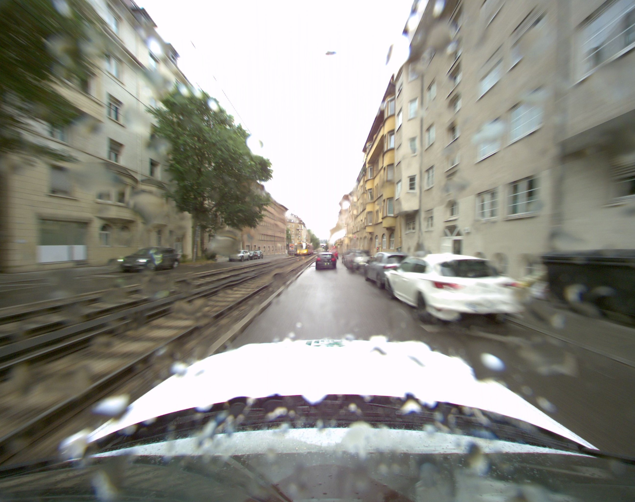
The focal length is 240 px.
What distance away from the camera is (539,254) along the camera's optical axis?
20.1 feet

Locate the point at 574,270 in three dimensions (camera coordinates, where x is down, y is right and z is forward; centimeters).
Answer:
(46, 566, 532)

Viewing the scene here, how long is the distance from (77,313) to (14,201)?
12.2 meters

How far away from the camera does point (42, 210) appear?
536 inches

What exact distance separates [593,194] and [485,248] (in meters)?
4.24

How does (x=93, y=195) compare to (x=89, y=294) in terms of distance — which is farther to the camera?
(x=93, y=195)

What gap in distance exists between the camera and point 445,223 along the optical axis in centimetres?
1327

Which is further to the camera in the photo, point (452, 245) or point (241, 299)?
point (452, 245)

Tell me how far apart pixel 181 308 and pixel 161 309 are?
51 centimetres

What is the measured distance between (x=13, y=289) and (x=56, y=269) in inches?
275

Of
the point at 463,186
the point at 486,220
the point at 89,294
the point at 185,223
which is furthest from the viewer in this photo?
the point at 185,223

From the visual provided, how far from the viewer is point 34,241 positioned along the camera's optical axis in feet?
43.5

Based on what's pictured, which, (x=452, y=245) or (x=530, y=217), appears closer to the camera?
(x=530, y=217)

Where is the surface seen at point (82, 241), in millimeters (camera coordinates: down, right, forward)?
(-538, -16725, 16569)

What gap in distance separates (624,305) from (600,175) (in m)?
3.32

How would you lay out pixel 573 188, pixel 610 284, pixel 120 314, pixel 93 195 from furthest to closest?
pixel 93 195
pixel 573 188
pixel 120 314
pixel 610 284

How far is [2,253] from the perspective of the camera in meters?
12.4

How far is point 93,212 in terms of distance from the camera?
54.6 feet

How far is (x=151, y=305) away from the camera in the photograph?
6.35 m

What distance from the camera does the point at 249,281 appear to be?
39.7ft

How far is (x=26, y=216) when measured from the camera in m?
12.9

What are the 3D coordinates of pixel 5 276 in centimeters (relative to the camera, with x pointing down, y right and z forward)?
(133, -1612, 1210)

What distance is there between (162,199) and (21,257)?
38.1 feet
